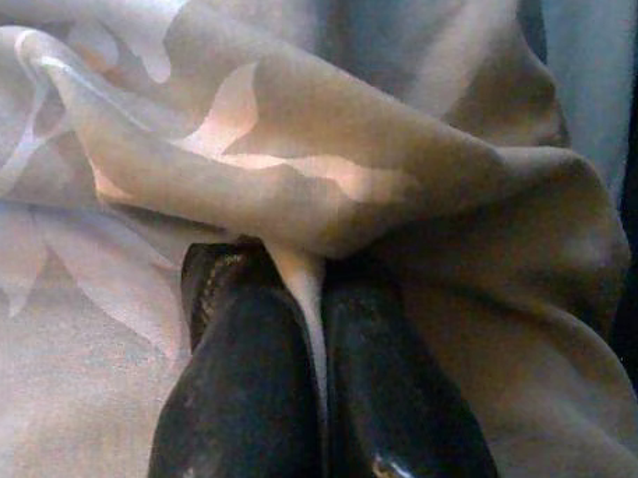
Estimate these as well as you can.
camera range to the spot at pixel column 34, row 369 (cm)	9.9
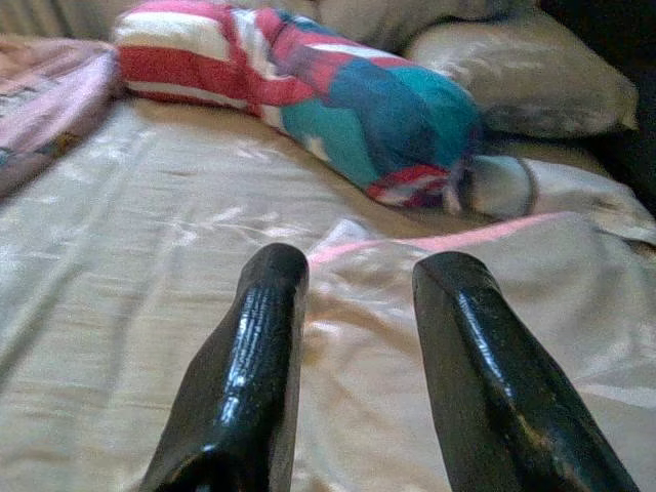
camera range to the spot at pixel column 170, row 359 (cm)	45.7
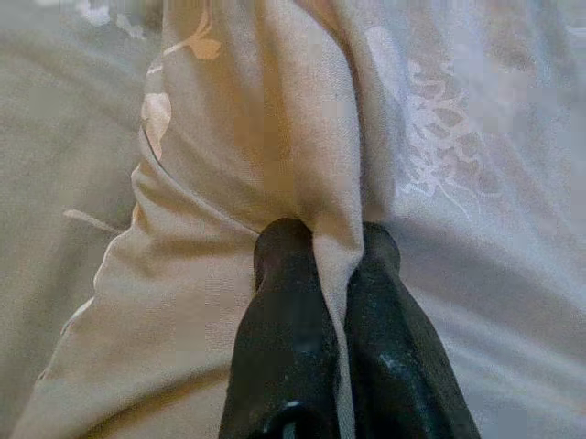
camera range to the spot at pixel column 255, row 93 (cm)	9.0
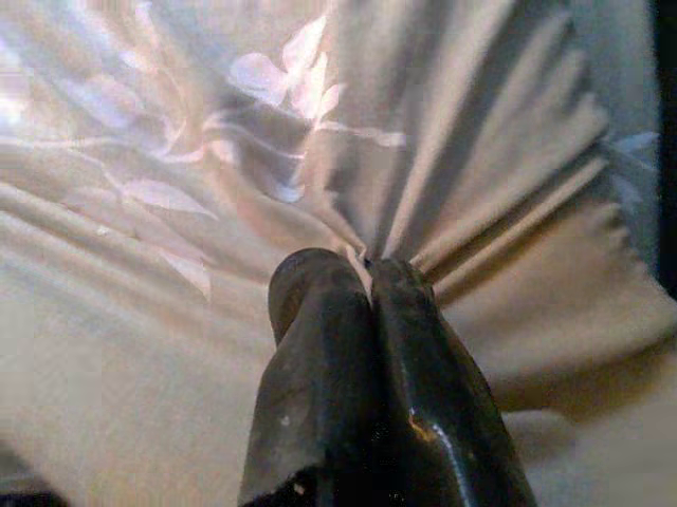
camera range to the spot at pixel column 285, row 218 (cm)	11.2
